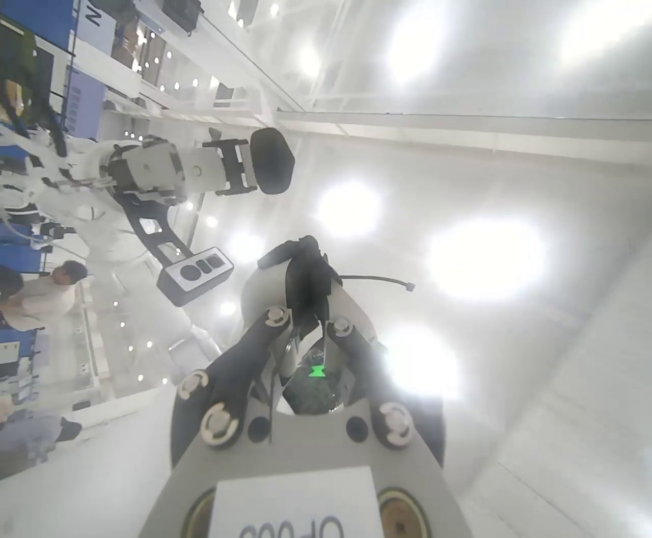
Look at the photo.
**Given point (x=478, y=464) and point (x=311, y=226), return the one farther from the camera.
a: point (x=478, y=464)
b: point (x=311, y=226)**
b

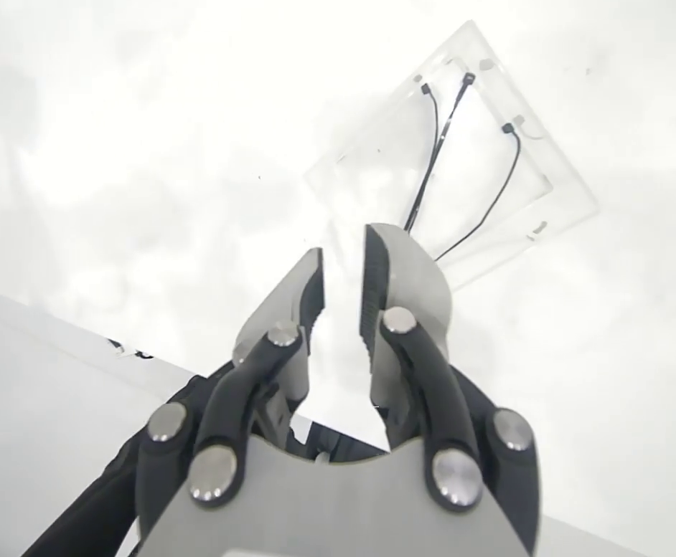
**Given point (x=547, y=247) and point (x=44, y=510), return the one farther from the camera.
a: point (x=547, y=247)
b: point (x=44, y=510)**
b

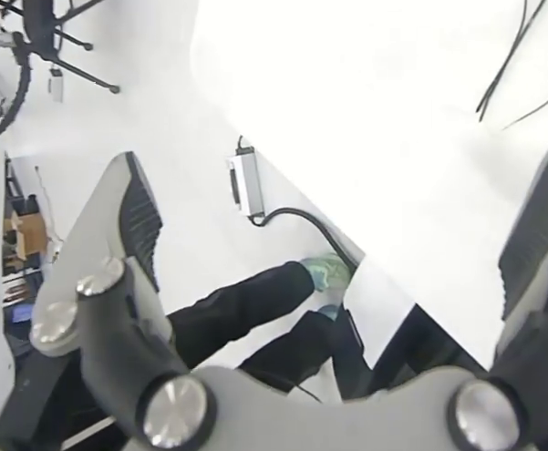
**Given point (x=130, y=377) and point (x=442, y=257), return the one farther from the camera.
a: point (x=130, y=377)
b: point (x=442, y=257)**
b

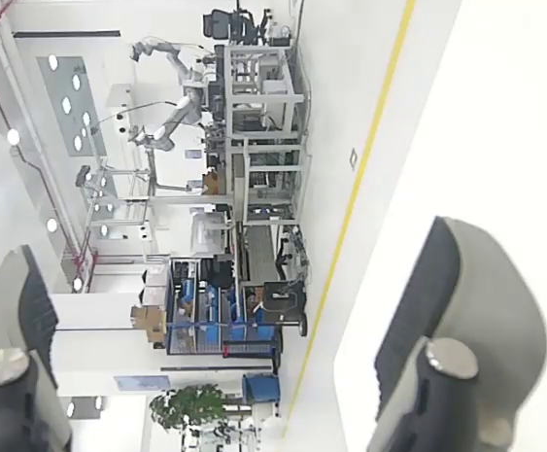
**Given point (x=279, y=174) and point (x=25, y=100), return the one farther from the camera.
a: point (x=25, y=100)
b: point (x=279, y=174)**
a

